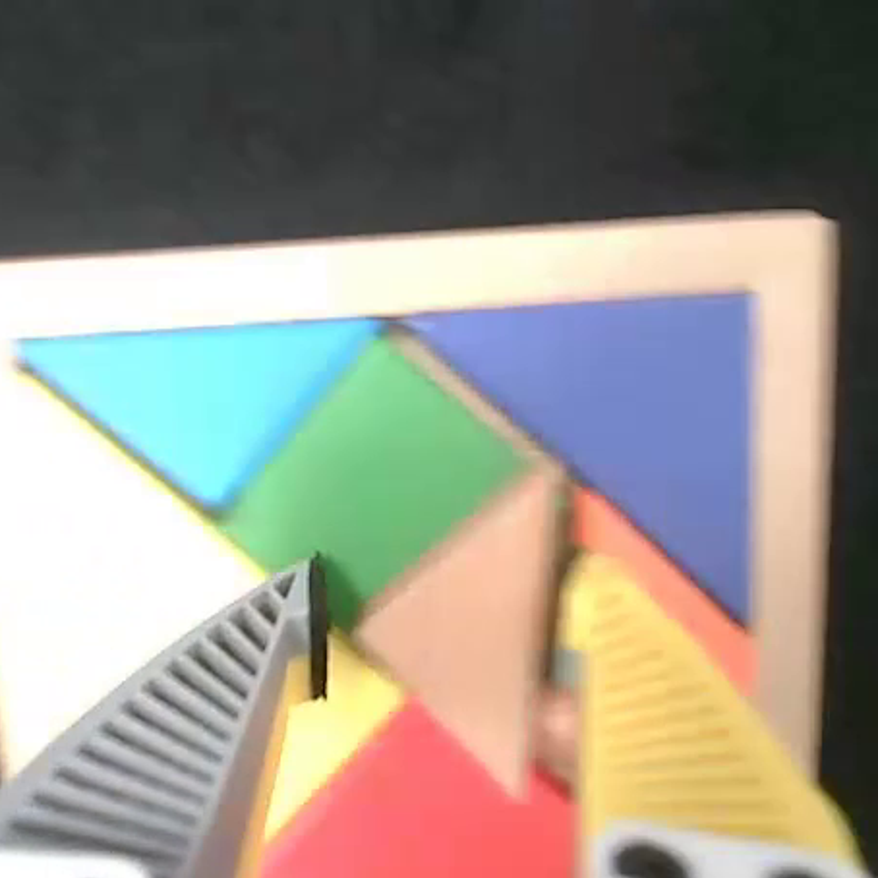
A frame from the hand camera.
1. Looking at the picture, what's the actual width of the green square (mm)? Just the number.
30
